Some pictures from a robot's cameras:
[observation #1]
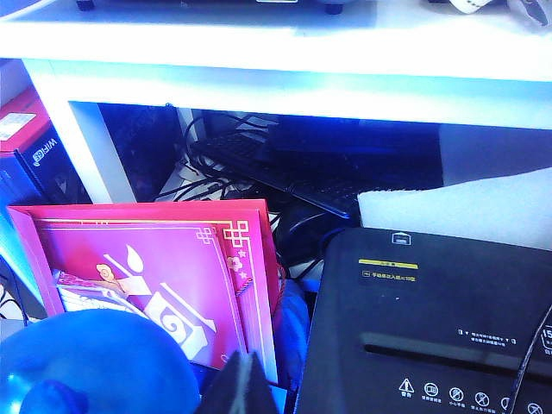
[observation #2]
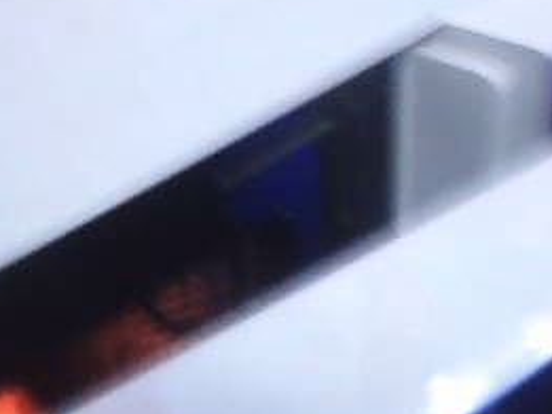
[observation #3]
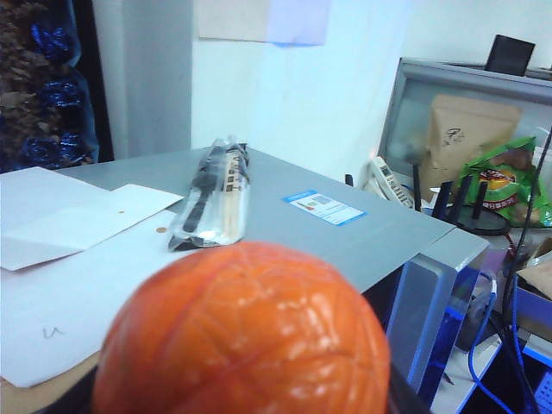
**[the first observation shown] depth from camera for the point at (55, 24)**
16.7 in

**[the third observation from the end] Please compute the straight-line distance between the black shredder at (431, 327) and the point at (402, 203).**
6.9 in

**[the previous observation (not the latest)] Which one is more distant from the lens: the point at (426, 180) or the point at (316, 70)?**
the point at (426, 180)

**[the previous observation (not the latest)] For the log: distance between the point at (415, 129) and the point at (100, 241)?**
3.7 in

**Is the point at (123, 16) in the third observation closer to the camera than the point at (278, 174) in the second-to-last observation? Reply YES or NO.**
NO

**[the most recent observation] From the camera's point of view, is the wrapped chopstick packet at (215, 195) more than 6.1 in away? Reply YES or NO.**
YES

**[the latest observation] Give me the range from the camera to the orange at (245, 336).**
2.7 in

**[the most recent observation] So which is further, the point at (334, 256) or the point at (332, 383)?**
the point at (334, 256)

